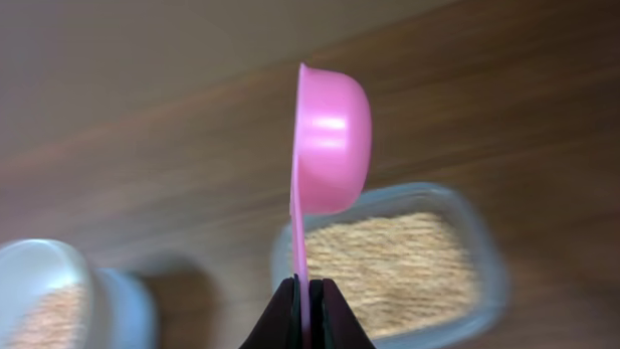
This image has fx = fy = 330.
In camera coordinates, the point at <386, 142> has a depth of 37.9 cm.
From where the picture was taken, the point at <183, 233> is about 38.9 cm away.
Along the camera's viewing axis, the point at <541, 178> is 31.5 cm out.
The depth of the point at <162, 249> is 38.5 cm.
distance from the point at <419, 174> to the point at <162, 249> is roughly 30.8 cm
